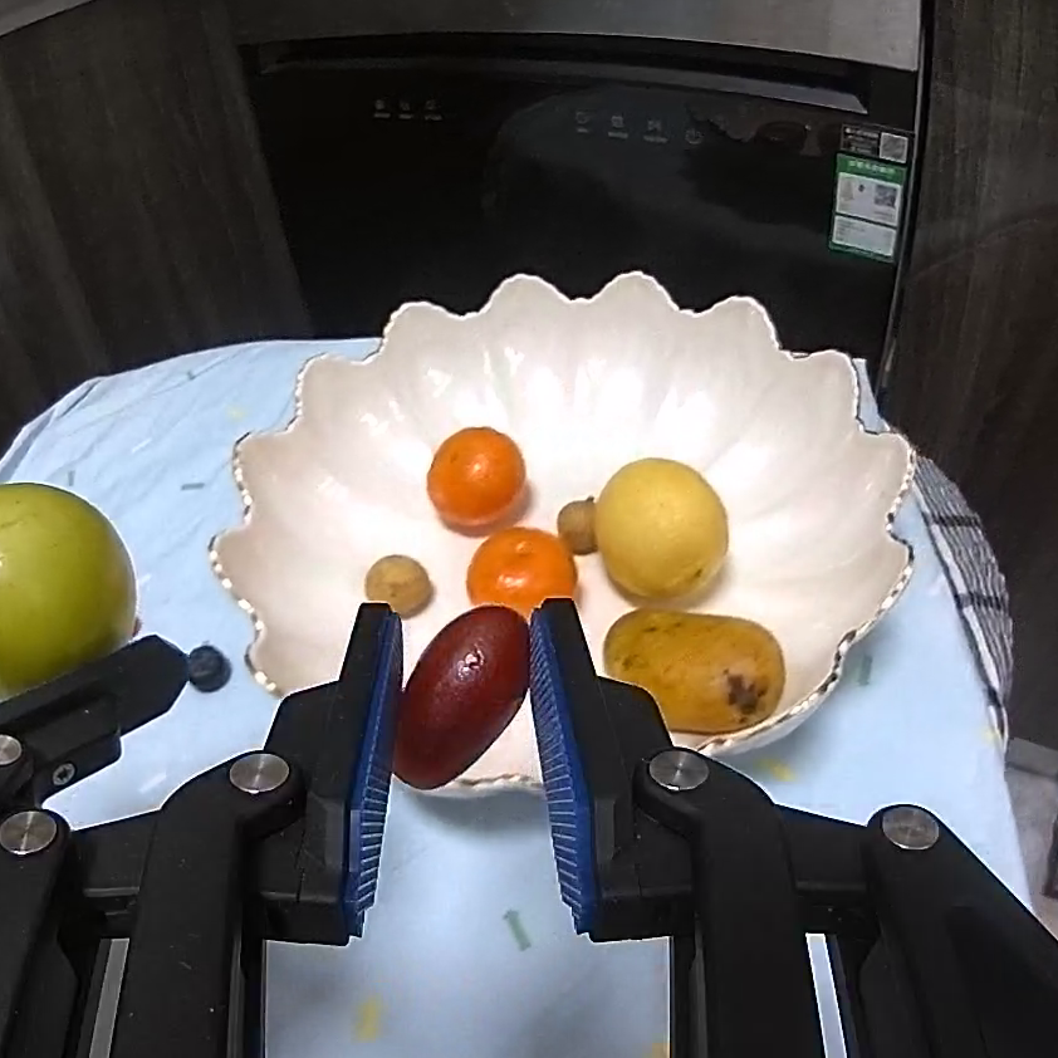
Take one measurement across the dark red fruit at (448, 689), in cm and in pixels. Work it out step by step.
Real span ≈ 1.8 cm
Endpoints: (414, 666), (507, 728)
Span in the image = √((507 - 414)² + (728 - 666)²) = 112 px
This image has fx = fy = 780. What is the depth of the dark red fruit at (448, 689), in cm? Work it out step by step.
Depth = focal length · real span / span in the image = 780 · 1.8 / 112 = 12.5 cm
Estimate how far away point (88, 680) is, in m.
0.12
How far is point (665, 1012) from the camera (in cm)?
18.8
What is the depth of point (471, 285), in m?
0.67
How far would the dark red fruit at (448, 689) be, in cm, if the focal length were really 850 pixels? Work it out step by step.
Depth = focal length · real span / span in the image = 850 · 1.8 / 112 = 13.7 cm
